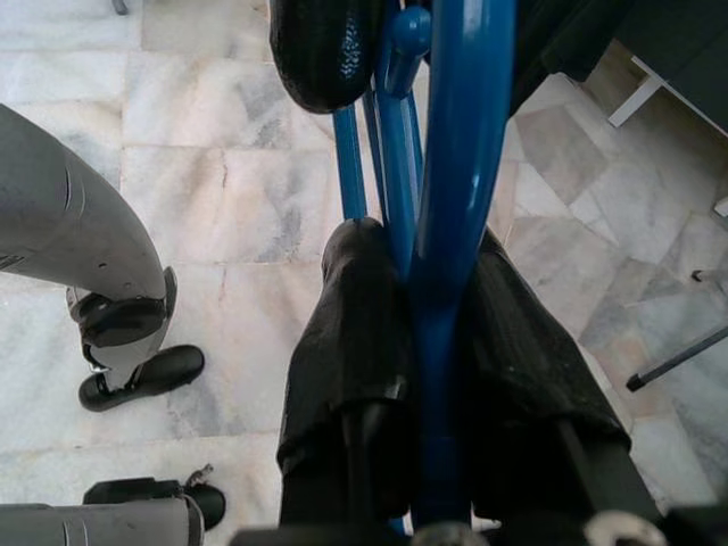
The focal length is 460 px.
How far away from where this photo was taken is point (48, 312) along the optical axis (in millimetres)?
761

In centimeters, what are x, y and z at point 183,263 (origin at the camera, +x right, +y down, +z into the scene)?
(-33.2, -1.2, 84.4)

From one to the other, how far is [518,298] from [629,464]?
2.6 cm

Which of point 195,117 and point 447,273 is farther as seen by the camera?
point 195,117

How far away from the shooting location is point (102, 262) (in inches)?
12.40

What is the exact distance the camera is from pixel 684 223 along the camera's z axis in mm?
1194

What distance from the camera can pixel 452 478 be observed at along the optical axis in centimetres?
6.4

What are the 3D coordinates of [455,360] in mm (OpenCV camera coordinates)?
(13, 13, 64)

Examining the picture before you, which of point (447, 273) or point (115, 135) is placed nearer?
point (447, 273)

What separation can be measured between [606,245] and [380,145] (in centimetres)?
117.0

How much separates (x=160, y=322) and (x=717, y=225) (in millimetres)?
1387

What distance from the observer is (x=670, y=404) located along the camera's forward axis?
969 millimetres

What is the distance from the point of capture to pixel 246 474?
0.712 m

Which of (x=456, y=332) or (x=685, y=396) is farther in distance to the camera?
(x=685, y=396)

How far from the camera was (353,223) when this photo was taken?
0.294 ft

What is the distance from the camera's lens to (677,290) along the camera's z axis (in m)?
1.094

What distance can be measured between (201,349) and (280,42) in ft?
2.547
